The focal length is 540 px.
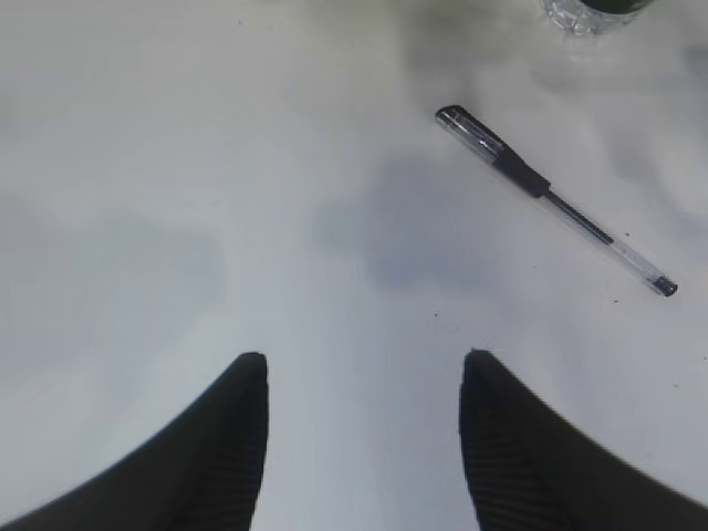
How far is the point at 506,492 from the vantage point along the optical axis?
0.295ft

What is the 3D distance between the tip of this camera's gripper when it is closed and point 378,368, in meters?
0.147

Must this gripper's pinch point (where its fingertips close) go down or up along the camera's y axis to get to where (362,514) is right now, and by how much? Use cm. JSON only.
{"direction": "down", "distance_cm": 9.3}

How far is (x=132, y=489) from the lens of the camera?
0.230 ft

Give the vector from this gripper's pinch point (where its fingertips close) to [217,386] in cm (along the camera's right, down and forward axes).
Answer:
(-2.7, -0.6, -2.0)

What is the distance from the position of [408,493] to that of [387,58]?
8.56 inches

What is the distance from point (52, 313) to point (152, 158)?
86mm

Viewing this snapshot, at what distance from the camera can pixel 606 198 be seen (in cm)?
28.7

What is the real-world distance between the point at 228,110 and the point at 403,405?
0.170 m

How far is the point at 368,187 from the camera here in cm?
27.6

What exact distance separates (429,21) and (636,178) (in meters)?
0.138

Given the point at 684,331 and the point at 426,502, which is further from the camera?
the point at 684,331

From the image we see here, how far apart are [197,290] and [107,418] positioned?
0.069 meters

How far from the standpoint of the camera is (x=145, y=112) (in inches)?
10.63

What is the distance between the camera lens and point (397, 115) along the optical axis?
28.2cm

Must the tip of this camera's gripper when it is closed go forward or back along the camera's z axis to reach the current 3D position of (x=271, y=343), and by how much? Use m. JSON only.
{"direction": "forward", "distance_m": 0.141}

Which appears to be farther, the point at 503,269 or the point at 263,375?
the point at 503,269

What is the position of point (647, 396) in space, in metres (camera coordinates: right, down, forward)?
(0.148, 0.075, 0.276)

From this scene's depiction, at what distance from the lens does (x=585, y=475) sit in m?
0.073

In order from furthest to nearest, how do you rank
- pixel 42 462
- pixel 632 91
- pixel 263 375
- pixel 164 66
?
pixel 632 91, pixel 164 66, pixel 42 462, pixel 263 375

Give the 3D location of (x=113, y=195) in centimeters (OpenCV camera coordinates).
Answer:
(-11.6, -2.5, 26.3)

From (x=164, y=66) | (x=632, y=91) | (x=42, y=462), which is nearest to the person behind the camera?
(x=42, y=462)

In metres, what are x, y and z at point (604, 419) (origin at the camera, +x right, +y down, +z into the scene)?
(0.124, 0.086, 0.273)

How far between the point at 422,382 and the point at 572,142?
0.488ft

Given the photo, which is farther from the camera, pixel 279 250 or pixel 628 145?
pixel 628 145

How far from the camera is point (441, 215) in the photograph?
27.8cm

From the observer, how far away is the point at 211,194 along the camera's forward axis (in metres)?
0.268
